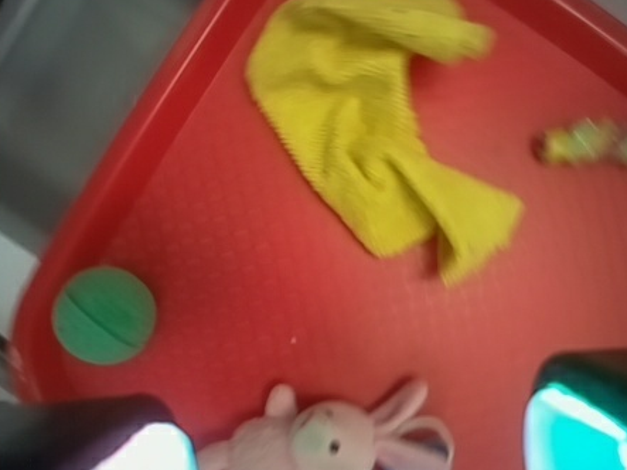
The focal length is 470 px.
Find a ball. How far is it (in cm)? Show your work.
Position in the image: (105, 310)
Edges: (62, 290), (148, 342)
Apparent size = sqrt((148 - 62)^2 + (342 - 290)^2) = 100 px
Real size ≈ 3.8 cm
Depth = focal length * real size / apparent size = 470 * 3.8 / 100 = 17.9 cm
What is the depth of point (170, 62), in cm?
19.4
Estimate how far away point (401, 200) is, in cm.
19.0
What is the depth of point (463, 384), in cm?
21.3
